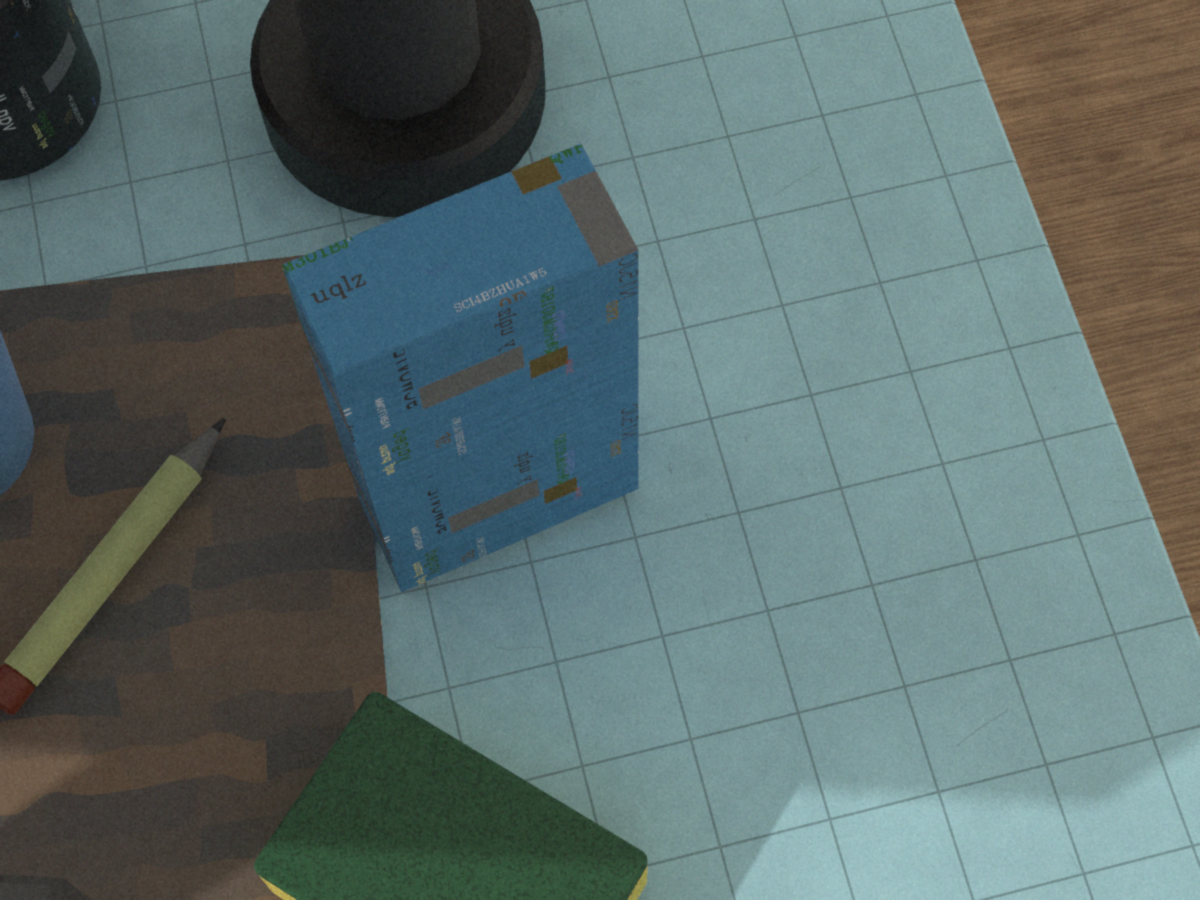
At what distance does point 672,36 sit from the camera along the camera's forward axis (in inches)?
31.18

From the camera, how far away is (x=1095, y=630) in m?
0.693

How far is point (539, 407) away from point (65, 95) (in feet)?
0.816

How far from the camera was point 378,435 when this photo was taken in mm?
585

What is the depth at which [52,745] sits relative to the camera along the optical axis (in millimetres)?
681

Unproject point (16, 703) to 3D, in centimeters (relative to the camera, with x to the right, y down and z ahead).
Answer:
(-19.4, 8.4, 67.8)

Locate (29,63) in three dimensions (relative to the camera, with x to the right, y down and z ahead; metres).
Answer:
(-0.200, -0.136, 0.717)

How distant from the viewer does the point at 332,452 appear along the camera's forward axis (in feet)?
2.369

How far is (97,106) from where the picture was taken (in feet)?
2.545

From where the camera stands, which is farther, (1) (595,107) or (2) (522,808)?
(1) (595,107)

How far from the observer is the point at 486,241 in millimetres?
557

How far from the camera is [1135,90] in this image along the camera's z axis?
187.1 cm

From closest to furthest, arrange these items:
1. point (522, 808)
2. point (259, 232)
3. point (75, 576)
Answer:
point (522, 808) < point (75, 576) < point (259, 232)

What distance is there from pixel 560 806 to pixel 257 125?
0.982 ft

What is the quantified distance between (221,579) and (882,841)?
24.1 cm

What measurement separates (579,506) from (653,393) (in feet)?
0.181

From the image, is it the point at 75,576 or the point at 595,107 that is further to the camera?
the point at 595,107
